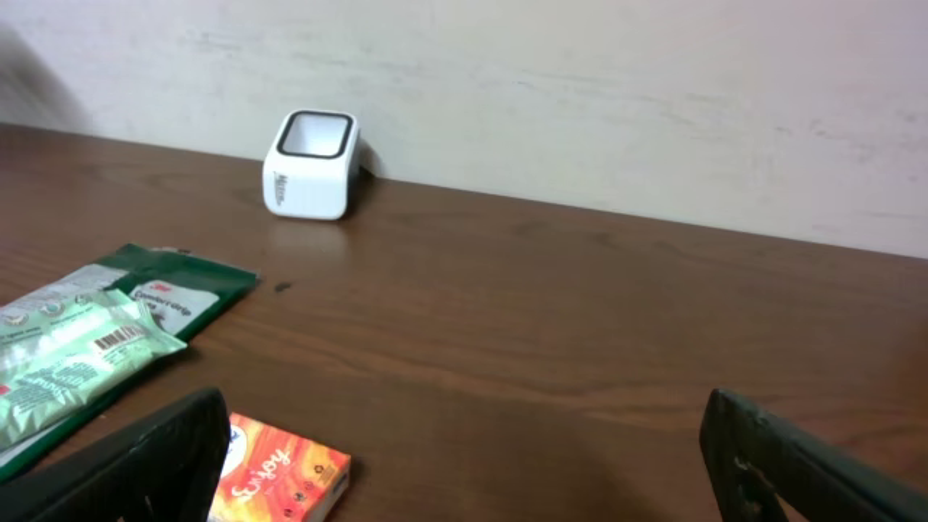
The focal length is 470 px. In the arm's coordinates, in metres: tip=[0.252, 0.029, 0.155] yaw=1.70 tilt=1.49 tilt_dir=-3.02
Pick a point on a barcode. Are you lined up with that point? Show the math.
Barcode: at (131, 332)
Spot straight below the gripper: below the image
Offset right in the image ≈ -0.202 m
Offset up in the image ≈ 0.167 m
Image right, in the arm's axes = (cos(yaw), sin(yaw)) = (cos(1.70), sin(1.70)) = (-0.129, 0.992)
Image up, in the arm's axes = (-sin(yaw), cos(yaw)) = (-0.992, -0.129)
Move = offset right × image right + offset up × image up = -0.202 × (-0.129, 0.992) + 0.167 × (-0.992, -0.129) = (-0.140, -0.222) m
Goal = tip + move = (0.252, 0.029) + (-0.140, -0.222) = (0.112, -0.193) m
Length of the move = √((-0.140)² + (-0.222)²) = 0.262 m
Lined up (within 0.02 m)? 0.262 ≥ 0.02, so no
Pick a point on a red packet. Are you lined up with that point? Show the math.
Red packet: at (284, 473)
Spot straight below the gripper: below the image
Offset right in the image ≈ -0.076 m
Offset up in the image ≈ 0.077 m
Image right, in the arm's axes = (cos(yaw), sin(yaw)) = (cos(1.70), sin(1.70)) = (-0.129, 0.992)
Image up, in the arm's axes = (-sin(yaw), cos(yaw)) = (-0.992, -0.129)
Move = offset right × image right + offset up × image up = -0.076 × (-0.129, 0.992) + 0.077 × (-0.992, -0.129) = (-0.067, -0.085) m
Goal = tip + move = (0.252, 0.029) + (-0.067, -0.085) = (0.185, -0.056) m
Length of the move = √((-0.067)² + (-0.085)²) = 0.108 m
Lined up (within 0.02 m)? 0.108 ≥ 0.02, so no
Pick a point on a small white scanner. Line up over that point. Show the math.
Small white scanner: at (311, 161)
Spot straight below the gripper: below the image
Offset right in the image ≈ -0.150 m
Offset up in the image ≈ 0.404 m
Image right, in the arm's axes = (cos(yaw), sin(yaw)) = (cos(1.70), sin(1.70)) = (-0.129, 0.992)
Image up, in the arm's axes = (-sin(yaw), cos(yaw)) = (-0.992, -0.129)
Move = offset right × image right + offset up × image up = -0.150 × (-0.129, 0.992) + 0.404 × (-0.992, -0.129) = (-0.381, -0.201) m
Goal = tip + move = (0.252, 0.029) + (-0.381, -0.201) = (-0.129, -0.172) m
Length of the move = √((-0.381)² + (-0.201)²) = 0.431 m
Lined up before moving (within 0.02 m)? 0.431 ≥ 0.02, so no
